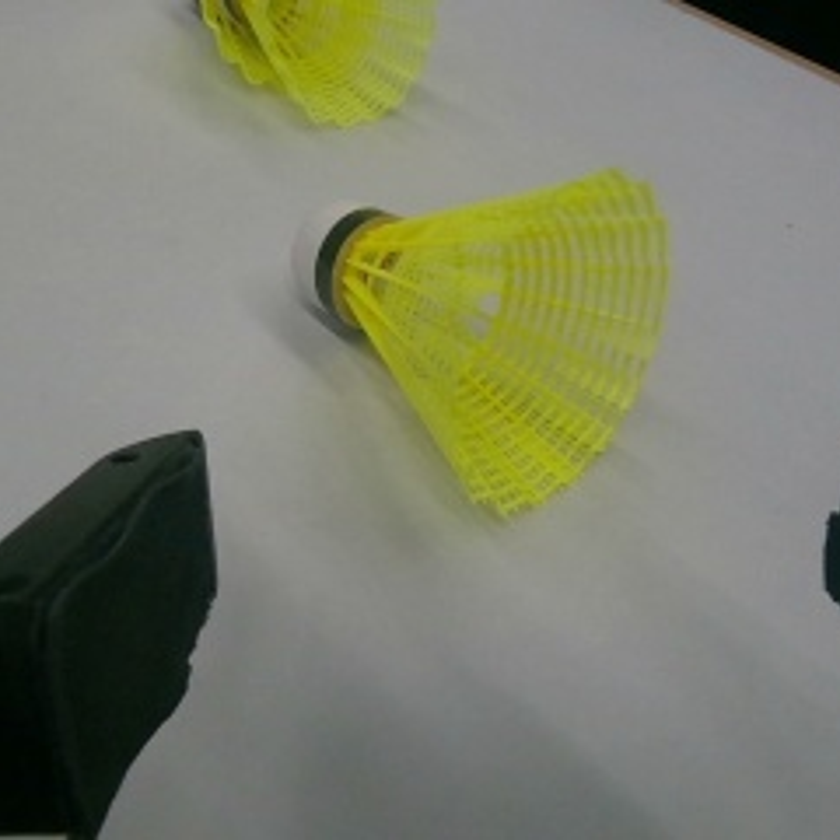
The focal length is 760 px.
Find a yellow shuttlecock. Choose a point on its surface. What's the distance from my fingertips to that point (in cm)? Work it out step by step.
Where the fingertips would meet: pixel (517, 464), depth ~ 11.2 cm
Yellow shuttlecock: pixel (337, 50), depth ~ 26.3 cm
Forward = object depth - fingertip depth = 26.3 - 11.2 = 15.1 cm
Right of the fingertips ~ -5.0 cm
Down from the fingertips ~ -13.5 cm
Distance = sqrt(forward**2 + right**2 + down**2) = sqrt(15.1**2 + (-5.0)**2 + (-13.5)**2) = 20.9 cm
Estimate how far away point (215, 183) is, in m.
0.21
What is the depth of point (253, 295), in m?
0.18
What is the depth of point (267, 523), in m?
0.14
